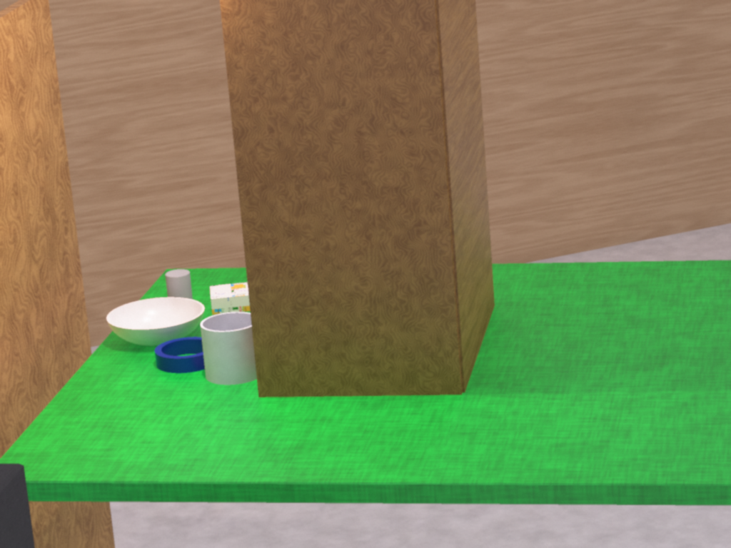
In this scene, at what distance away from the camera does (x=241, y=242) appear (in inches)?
246.96

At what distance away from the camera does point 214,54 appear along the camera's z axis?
20.012 feet

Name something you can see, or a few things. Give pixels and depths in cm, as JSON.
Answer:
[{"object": "box", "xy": [230, 298], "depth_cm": 359.1}]

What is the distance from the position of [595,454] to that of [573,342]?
0.44 metres

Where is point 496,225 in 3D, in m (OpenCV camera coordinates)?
(0.386, -0.142, 6.551)

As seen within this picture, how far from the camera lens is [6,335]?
3.54 m

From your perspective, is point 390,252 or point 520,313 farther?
point 520,313

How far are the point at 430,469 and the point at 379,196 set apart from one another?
1.354 ft

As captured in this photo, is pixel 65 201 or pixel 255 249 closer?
pixel 255 249

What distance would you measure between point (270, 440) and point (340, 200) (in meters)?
0.35

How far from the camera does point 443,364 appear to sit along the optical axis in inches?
124.28

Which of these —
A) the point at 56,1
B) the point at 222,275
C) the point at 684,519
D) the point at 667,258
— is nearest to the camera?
the point at 222,275

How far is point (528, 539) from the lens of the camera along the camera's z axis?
4.76m

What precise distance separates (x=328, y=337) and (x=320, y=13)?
469 mm

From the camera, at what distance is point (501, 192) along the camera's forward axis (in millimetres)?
6528

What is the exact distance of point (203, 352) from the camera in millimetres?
3352

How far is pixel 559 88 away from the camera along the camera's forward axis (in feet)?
21.35

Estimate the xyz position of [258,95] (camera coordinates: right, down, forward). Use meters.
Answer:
(-0.149, -0.247, 3.078)
